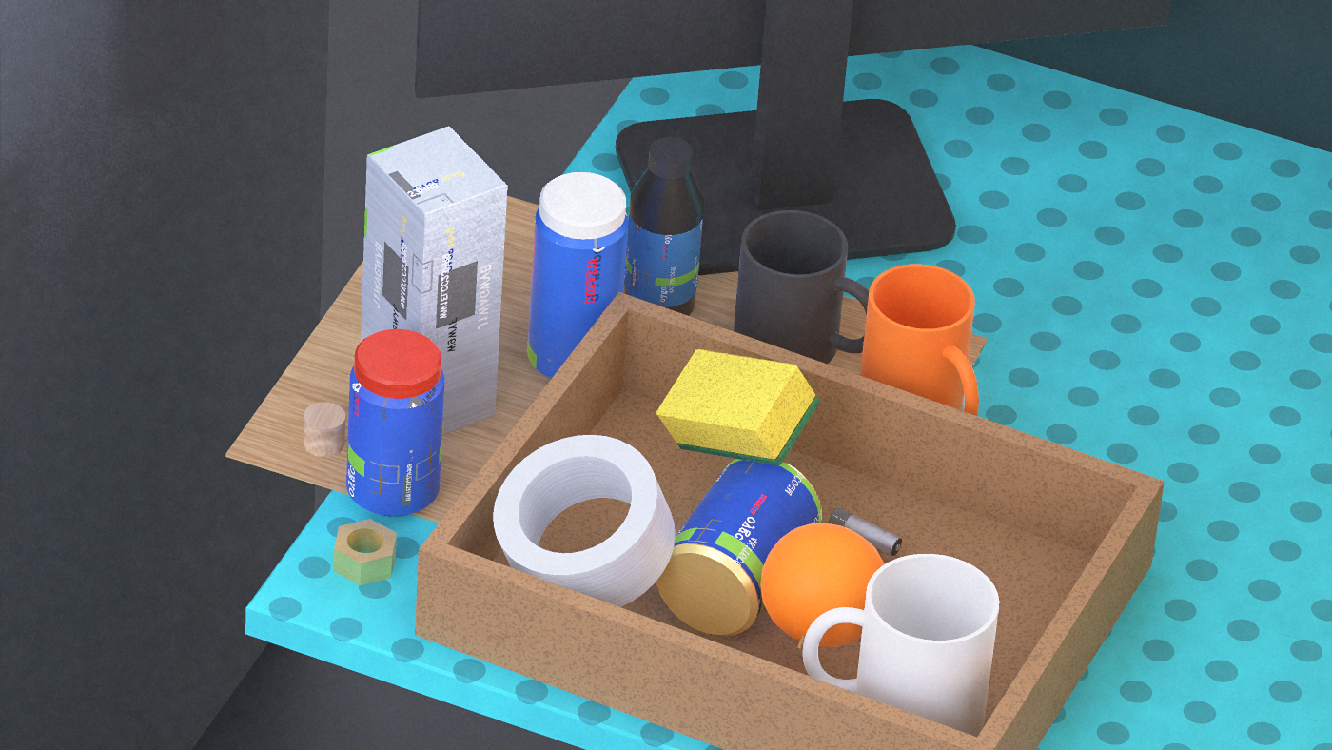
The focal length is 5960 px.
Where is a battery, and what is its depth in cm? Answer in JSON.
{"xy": [868, 531], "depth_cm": 396.9}
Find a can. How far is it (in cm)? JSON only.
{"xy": [734, 544], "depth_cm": 386.2}
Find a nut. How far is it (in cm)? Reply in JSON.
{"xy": [367, 542], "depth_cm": 394.6}
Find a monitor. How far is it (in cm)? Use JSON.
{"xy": [797, 99], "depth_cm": 417.7}
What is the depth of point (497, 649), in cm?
386.2
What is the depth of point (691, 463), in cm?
403.1
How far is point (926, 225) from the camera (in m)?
4.233
